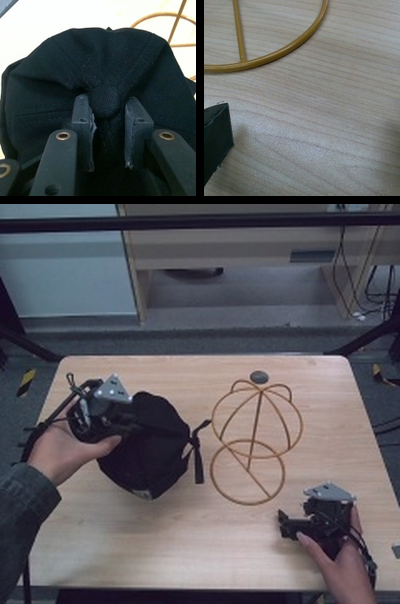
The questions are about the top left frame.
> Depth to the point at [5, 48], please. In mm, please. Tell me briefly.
The depth of the point at [5, 48] is 374 mm.
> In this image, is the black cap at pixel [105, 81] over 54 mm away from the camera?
Yes.
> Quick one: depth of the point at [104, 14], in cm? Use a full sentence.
The camera is separated from the point at [104, 14] by 37.9 cm.
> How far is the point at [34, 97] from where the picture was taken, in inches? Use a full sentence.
From where the picture was taken, the point at [34, 97] is about 4.7 in away.
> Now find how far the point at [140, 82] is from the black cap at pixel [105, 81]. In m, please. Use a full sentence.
The vector from the black cap at pixel [105, 81] to the point at [140, 82] has a length of 0.023 m.
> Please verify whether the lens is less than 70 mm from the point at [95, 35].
No.
